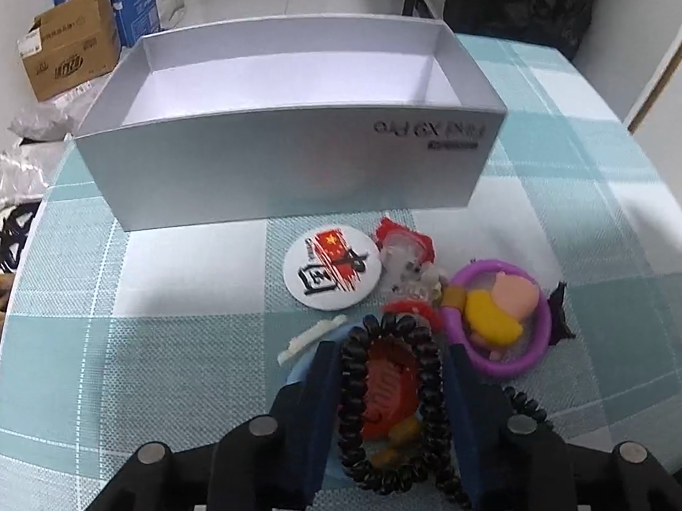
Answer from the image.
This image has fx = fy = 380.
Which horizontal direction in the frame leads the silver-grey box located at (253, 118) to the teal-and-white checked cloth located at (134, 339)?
left
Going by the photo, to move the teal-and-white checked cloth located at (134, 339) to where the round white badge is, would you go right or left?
right
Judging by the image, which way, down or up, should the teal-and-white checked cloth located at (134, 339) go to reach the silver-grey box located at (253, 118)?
up
